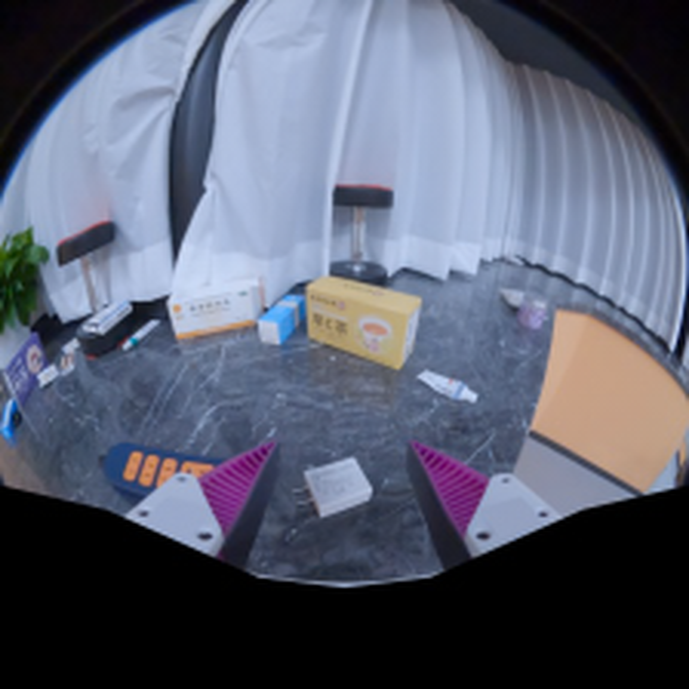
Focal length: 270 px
**Question:** Which of the two, the spot at pixel (275,346) or the spot at pixel (509,167), is further from the camera?
**Answer:** spot at pixel (509,167)

**Question:** Looking at this photo, what's the depth of the spot at pixel (404,210)? Give it in centimetres. No need to be exact.
**Answer:** 69

**Question:** Quick sanity check: the spot at pixel (542,429) more than 230 centimetres out from the camera?
**Answer:** nope

**Question:** Please tell me whether the spot at pixel (549,250) or the spot at pixel (404,133) is farther from the camera.
**Answer:** spot at pixel (549,250)

**Question:** What's the distance from my viewpoint to the spot at pixel (459,195)? Give it in centimetres. No need to be exact.
**Answer:** 65

**Question:** Find the distance between the spot at pixel (509,167) and the spot at pixel (542,429). Give it in centimetres. No need to be exact.
**Answer:** 152

**Question:** Kindly provide the distance between the spot at pixel (549,250) and the spot at pixel (404,210). Give it in centimetres. No need to be exact.
**Answer:** 119

